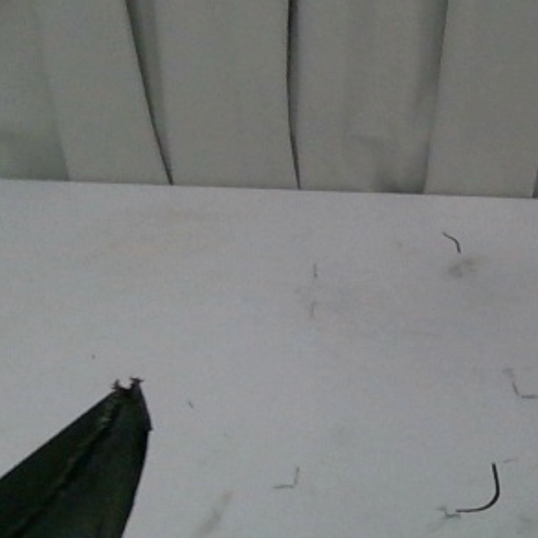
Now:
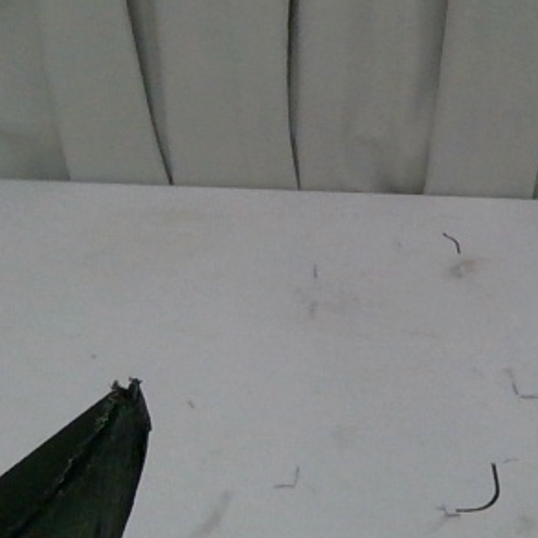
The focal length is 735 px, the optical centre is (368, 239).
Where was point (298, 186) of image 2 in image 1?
[298, 185]
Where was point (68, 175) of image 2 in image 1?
[67, 174]
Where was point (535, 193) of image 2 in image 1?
[535, 192]
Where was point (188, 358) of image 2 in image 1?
[188, 359]
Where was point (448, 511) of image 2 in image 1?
[449, 511]
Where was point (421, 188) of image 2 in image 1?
[421, 187]
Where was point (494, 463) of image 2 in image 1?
[495, 463]
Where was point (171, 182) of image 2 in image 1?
[171, 182]
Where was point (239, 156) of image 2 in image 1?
[239, 156]
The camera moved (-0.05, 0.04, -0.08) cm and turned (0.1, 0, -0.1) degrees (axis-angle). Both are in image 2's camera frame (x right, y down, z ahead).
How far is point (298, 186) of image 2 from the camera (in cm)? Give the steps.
Match in image 1: (298, 185)
Lens distortion: small
Without the rotation = (298, 185) rotated by (-0.1, 0, 0.1) degrees = (298, 186)
Disparity in x = 298 - 298 = 0 px, too small to triangulate
Depth ≈ 70.5 cm
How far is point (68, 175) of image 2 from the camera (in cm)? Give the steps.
Match in image 1: (67, 174)
Lens distortion: small
Without the rotation = (67, 174) rotated by (-0.1, 0, 0.1) degrees = (67, 175)
Disparity in x = 67 - 68 = -1 px, too small to triangulate
Depth ≈ 69.7 cm
